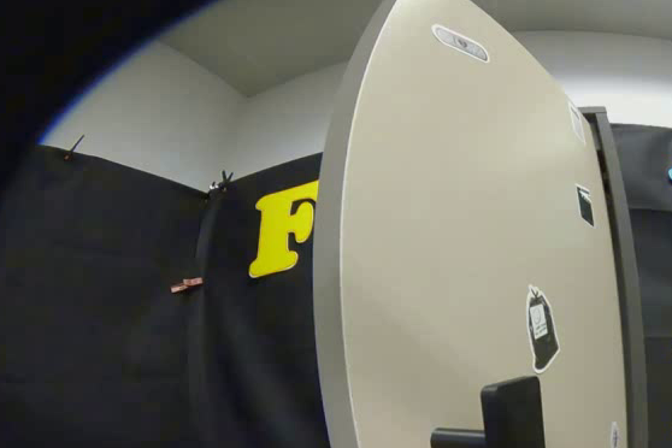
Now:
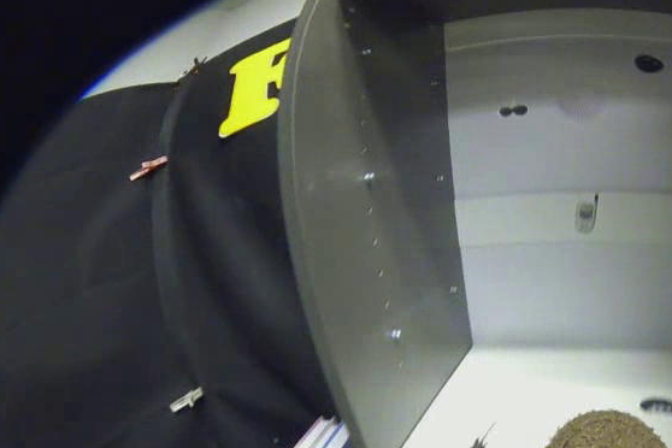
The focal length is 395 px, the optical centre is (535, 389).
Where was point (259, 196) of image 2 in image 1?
[283, 337]
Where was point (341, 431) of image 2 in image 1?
out of view
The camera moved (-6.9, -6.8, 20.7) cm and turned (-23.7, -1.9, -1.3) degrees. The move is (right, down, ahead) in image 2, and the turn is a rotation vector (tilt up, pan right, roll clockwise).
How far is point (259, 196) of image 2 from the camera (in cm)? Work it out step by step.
Match in image 1: (283, 337)
Lens distortion: too large to triangulate
Estimated depth ≈ 56.4 cm
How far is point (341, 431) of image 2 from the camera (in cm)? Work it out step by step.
Match in image 1: out of view, so can't triangulate
Estimated depth ≈ 52.1 cm
